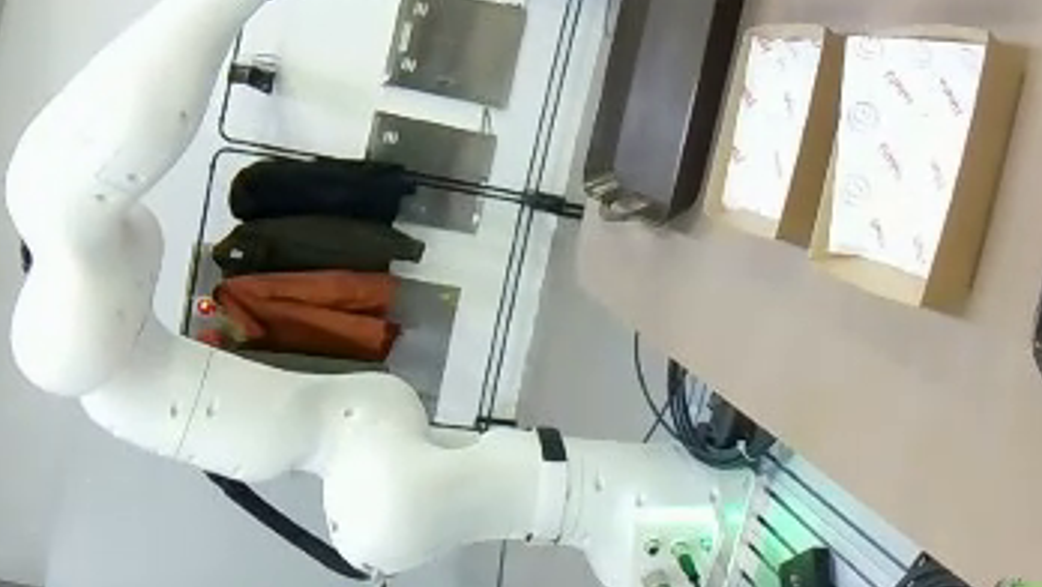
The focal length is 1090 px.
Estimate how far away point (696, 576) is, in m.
1.047
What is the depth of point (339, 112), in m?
3.907
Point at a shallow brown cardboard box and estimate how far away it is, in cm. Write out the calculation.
Location: (821, 121)
Opposite edges: (755, 235), (800, 24)
Span in pixels = sqrt((800 - 755)^2 + (235 - 24)^2) = 216 px
True span ≈ 15.2 cm
Depth = focal length * true span / span in pixels = 1090 * 15.2 / 216 = 76.7 cm
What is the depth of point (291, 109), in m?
3.844
